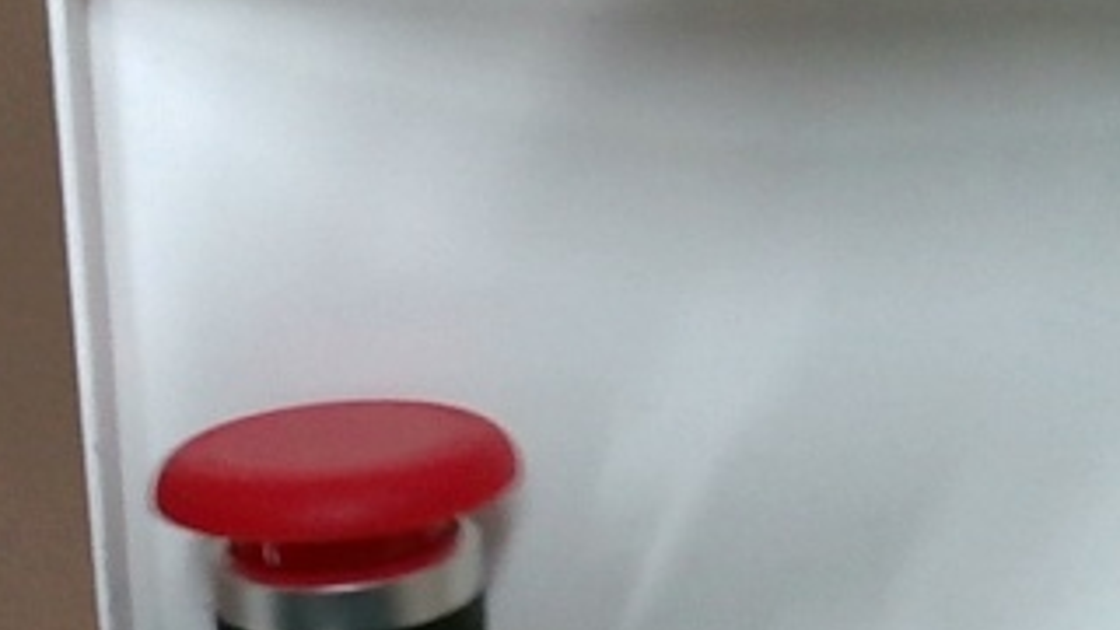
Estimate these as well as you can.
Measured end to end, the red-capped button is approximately 3.7 cm.
